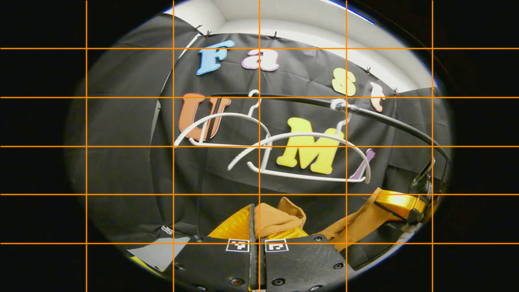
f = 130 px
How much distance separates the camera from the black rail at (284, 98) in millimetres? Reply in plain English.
Looking through the camera, the black rail at (284, 98) is about 283 millimeters away.
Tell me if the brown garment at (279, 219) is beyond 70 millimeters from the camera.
Yes
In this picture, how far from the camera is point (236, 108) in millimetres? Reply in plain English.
The range from the camera to point (236, 108) is 629 millimeters.
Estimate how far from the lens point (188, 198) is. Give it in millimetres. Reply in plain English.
The distance between the lens and point (188, 198) is 746 millimeters.
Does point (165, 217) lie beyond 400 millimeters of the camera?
Yes
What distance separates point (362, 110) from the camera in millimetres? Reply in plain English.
Point (362, 110) sits 181 millimeters from the camera.
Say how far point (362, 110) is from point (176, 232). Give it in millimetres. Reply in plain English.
Point (362, 110) and point (176, 232) are 1495 millimeters apart.
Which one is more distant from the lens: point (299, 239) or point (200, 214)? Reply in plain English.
Of the pair point (299, 239) and point (200, 214), the one farther out is point (200, 214).
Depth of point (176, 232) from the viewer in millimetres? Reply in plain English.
Point (176, 232) has a depth from the camera of 771 millimeters.
